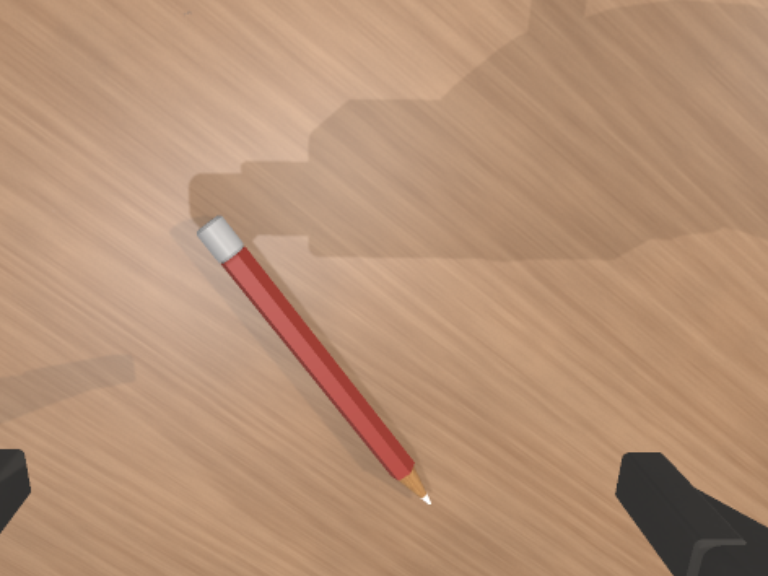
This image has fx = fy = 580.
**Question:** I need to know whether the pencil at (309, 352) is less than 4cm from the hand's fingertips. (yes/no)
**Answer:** no

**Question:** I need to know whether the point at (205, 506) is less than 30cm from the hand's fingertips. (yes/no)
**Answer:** yes

